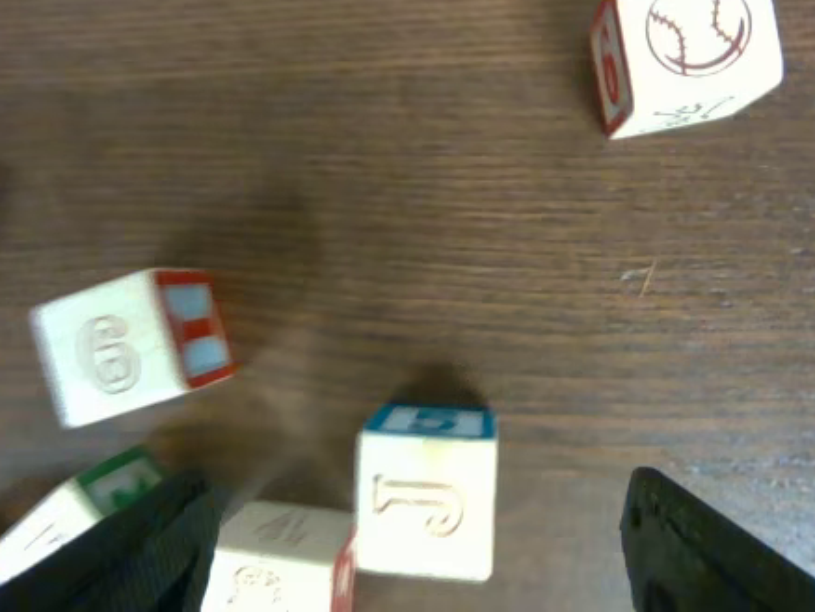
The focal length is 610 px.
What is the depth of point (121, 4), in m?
0.173
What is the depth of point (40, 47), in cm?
17.5
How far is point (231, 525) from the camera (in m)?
0.148
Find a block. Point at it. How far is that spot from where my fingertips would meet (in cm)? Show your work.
Where the fingertips would meet: pixel (415, 496), depth ≈ 9.5 cm
Block: pixel (685, 26), depth ≈ 12.6 cm
Forward = object depth − fingertip depth = 12.6 − 9.5 = 3.1 cm
Right of the fingertips ≈ 5.6 cm
Down from the fingertips ≈ -8.7 cm
Distance = √(forward² + right² + down²) = √(3.1² + 5.6² + (-8.7)²) = 10.8 cm
